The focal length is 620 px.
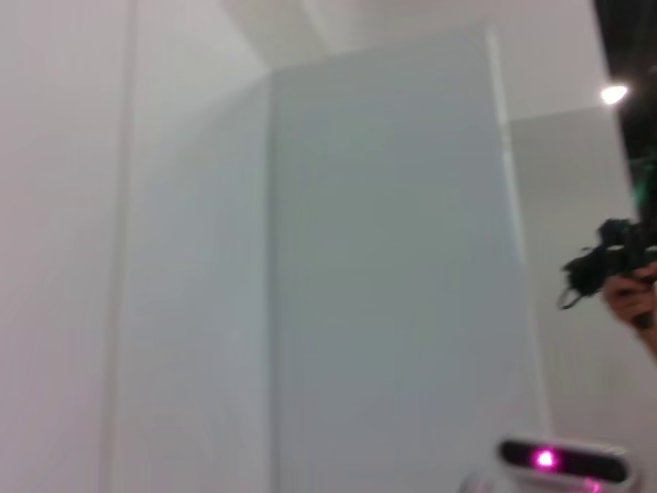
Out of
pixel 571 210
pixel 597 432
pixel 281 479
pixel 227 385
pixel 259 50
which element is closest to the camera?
pixel 227 385

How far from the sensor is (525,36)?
225.5 centimetres

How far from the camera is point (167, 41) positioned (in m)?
0.784

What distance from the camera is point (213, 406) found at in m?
0.766

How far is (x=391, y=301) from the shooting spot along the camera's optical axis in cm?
94.4

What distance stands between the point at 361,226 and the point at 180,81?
35.6cm

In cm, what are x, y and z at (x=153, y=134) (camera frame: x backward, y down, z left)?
(-72.2, -13.4, 19.4)

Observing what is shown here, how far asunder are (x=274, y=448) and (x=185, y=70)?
54.4 cm

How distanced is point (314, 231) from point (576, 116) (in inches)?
57.86

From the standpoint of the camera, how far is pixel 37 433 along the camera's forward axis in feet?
1.654

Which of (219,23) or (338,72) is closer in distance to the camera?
(219,23)

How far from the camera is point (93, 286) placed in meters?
0.590

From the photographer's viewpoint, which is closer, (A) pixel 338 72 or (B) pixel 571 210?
(A) pixel 338 72

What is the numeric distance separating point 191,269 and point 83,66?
25.8 centimetres

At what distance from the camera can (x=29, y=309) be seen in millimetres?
513

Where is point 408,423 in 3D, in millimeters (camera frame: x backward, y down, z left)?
(-893, 247, -122)

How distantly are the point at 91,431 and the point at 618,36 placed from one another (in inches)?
220.61

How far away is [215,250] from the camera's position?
2.692 feet

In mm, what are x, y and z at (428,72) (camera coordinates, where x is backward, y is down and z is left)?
(-1032, -292, -175)

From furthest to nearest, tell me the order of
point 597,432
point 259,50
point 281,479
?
point 597,432 → point 259,50 → point 281,479

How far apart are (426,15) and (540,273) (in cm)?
104.5

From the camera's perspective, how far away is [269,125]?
1058 mm

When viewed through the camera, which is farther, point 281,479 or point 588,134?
point 588,134
